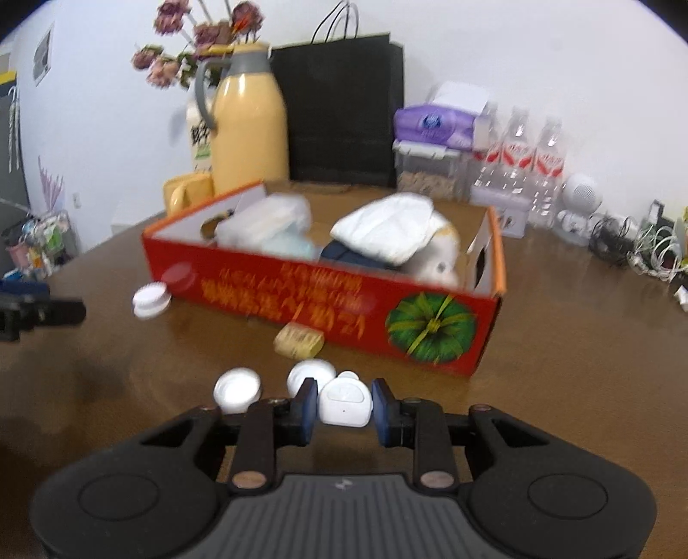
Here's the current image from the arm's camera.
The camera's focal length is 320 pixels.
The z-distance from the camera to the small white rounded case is 11.9 centimetres.
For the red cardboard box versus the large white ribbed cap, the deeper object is the large white ribbed cap.
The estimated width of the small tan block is 3.5 centimetres.
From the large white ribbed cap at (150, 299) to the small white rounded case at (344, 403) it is 24.6 centimetres.
